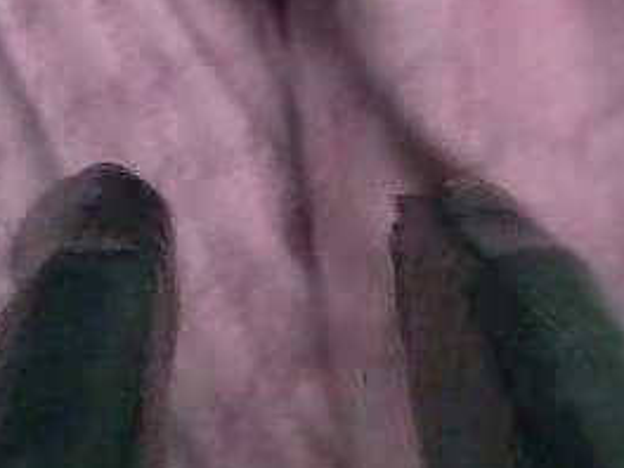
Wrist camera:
Q1. distance camera pixel (502, 204)
Report lengths in inches. Just the number.
A1. 4.4

Q2. What is the direct line distance between pixel (502, 204) and pixel (374, 176) in inches? Just the number.
A2. 1.2

Q3. closest to cam between pixel (235, 13) and pixel (74, 275)?
A3. pixel (74, 275)

Q4. What's the camera's distance to pixel (109, 138) in inches? Just the number.
A4. 6.3

